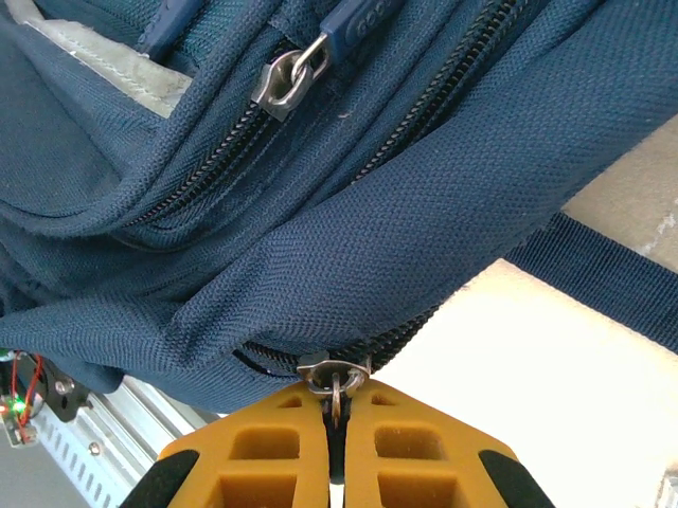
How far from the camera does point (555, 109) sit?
76 mm

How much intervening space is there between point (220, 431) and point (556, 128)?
8.0 cm

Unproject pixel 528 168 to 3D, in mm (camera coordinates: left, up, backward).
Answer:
(-35, 16, -77)

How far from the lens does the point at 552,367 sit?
0.515 feet

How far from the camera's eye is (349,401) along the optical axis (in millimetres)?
80

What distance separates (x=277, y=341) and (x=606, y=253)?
4.71 inches

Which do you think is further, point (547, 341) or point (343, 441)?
point (547, 341)

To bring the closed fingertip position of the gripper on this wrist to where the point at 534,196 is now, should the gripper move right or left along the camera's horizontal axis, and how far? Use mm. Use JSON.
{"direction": "right", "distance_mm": 36}

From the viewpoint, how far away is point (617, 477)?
0.15 metres

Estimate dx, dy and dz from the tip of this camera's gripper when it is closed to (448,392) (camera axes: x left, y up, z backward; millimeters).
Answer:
(-46, -24, -85)

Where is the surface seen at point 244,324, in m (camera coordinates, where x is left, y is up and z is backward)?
(0.020, -0.015, -0.086)

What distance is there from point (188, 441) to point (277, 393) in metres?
0.02

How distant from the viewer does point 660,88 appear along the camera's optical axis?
0.07m

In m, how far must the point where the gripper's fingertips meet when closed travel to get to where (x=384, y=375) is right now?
0.10

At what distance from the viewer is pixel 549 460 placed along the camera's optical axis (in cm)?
16.1

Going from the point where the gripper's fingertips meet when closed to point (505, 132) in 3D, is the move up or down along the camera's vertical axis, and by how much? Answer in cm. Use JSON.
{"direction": "up", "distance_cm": 5.8}

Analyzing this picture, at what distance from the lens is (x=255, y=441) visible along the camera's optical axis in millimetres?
71

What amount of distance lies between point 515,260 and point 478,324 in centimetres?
3.2

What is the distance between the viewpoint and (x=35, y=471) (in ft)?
1.16

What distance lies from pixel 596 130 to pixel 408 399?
0.202 ft

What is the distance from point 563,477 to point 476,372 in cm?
5.0

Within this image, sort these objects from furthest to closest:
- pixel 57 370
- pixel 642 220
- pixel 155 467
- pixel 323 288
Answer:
pixel 57 370, pixel 642 220, pixel 323 288, pixel 155 467

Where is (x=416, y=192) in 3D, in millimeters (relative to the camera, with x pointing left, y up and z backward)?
(-14, 12, -78)

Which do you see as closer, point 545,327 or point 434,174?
point 434,174

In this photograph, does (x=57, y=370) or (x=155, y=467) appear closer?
(x=155, y=467)

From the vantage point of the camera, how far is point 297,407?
77 millimetres

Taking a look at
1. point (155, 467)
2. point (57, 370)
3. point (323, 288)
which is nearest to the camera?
point (155, 467)
